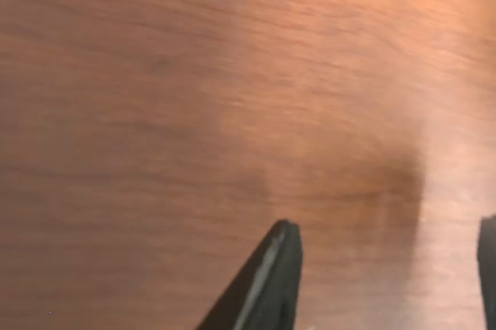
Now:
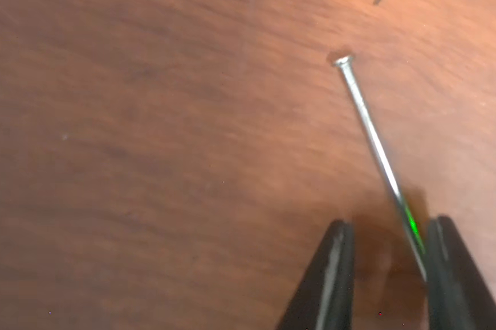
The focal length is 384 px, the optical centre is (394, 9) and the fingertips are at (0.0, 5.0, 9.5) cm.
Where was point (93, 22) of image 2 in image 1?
[115, 28]
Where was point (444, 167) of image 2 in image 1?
[406, 109]
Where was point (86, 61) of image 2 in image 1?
[114, 59]
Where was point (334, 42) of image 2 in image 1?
[309, 22]
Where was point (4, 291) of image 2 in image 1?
[73, 241]
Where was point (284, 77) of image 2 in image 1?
[272, 54]
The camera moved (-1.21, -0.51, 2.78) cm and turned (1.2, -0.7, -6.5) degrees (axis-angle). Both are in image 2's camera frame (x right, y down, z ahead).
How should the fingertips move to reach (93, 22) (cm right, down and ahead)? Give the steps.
In image 1: (115, 28)
Lens distortion: small
With the camera's turn undone = (115, 28) rotated by (-1.2, 0.7, 6.5) degrees = (121, 5)
Parallax in x = 121 - 93 = 28 px
Pixels from centre = 121 - 394 = -273 px
Depth = (focal length * move right - pixels from centre * move ahead) / parallax = (384 * (-1.21) - (-273) * 2.78) / 28 = (-464.64 - (-758.94)) / 28 = 294.3 / 28 = 10.5 cm
Right of the camera = (x - centre x) * depth / focal length = (93 - 394) * 10.5 / 384 = -8.2 cm
Down from the camera = (y - centre y) * depth / focal length = (22 - 9) * 10.5 / 384 = 0.4 cm
Offset = (right, down, depth) - fingertips = (-8.2, 0.4, 10.5) - (0.0, 5.0, 9.5) = (-8.2, -4.6, 1.0) cm
Would closing now pinch that exact spot? no
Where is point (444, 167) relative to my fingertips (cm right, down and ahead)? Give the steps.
In image 1: (406, 109)
Lens distortion: small
With the camera's turn undone = (406, 109) rotated by (-1.2, 0.7, 6.5) degrees = (399, 119)
Parallax in y = 119 - 167 = -48 px
Pixels from centre = 119 - 9 = 110 px
Depth = (focal length * move down - pixels from centre * move ahead) / parallax = (384 * (-0.51) - 110 * 2.78) / (-48) = (-195.84 - 305.8) / (-48) = -501.64 / (-48) = 10.5 cm
Right of the camera: about 1.4 cm
Down from the camera: about 4.0 cm
Offset = (right, down, depth) - fingertips = (1.4, 4.0, 10.5) - (0.0, 5.0, 9.5) = (1.4, -1.0, 1.0) cm
Would closing now pinch that exact spot? maybe
